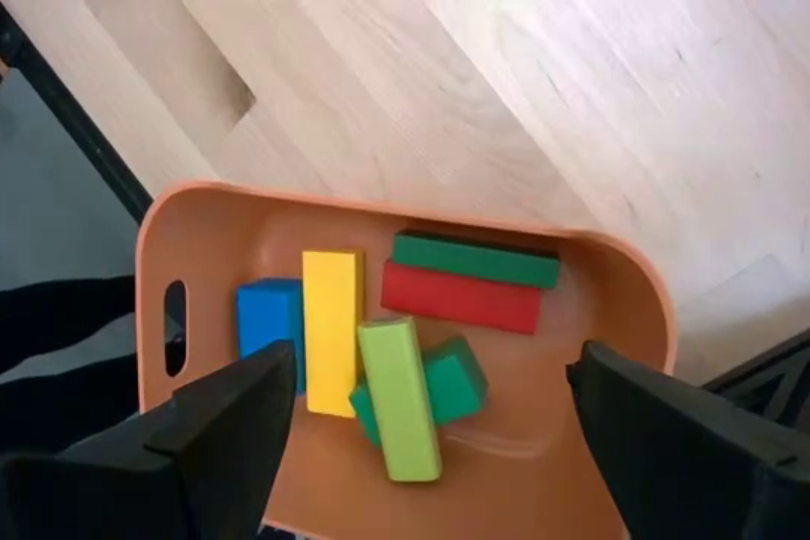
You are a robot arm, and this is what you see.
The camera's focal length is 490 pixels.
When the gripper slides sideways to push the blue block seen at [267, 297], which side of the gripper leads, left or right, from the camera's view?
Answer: left
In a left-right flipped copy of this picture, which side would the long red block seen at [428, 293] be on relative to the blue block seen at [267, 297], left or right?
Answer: left
